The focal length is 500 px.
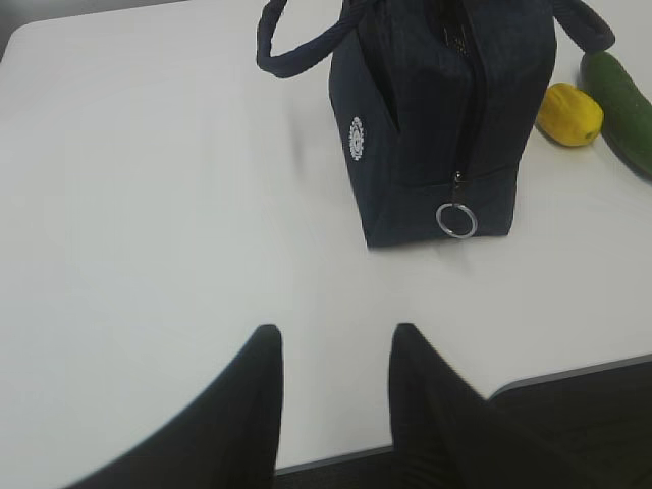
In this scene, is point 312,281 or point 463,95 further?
point 312,281

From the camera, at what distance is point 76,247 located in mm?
414

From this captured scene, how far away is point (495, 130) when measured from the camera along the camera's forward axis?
0.300 meters

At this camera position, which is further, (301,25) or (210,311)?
(301,25)

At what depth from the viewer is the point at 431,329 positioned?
362 mm

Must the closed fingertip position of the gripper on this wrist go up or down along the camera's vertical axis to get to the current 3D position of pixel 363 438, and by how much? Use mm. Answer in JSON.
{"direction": "down", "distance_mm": 100}

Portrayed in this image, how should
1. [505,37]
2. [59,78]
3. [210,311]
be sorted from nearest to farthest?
[505,37], [210,311], [59,78]

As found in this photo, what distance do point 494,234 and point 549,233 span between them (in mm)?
55

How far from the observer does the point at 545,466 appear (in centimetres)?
6.7

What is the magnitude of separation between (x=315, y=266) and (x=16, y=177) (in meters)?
0.294

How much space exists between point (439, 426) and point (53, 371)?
35.0cm

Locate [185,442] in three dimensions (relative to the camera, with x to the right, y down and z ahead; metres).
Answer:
(-0.020, 0.030, 0.071)

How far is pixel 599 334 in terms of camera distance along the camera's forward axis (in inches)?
14.15

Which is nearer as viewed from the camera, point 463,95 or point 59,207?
point 463,95

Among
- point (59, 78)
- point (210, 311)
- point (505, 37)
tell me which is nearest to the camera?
point (505, 37)

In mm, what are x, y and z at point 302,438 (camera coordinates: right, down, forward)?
(-18, 132, 319)

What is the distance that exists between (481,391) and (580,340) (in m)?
0.085

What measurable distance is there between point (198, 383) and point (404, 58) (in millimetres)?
247

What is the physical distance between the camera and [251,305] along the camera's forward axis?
37.8 centimetres

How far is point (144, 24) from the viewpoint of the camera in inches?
24.22

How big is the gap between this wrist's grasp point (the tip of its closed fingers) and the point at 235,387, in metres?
0.038

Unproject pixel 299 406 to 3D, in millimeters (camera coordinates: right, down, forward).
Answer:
(-21, 117, 331)

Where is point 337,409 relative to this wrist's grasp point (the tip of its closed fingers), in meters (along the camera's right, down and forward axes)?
(0.003, 0.085, 0.209)

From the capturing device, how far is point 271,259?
403 mm

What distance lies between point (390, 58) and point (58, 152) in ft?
1.168

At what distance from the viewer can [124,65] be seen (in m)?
0.566

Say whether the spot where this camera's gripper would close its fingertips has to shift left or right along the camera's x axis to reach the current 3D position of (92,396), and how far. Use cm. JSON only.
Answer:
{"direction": "left", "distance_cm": 16.2}
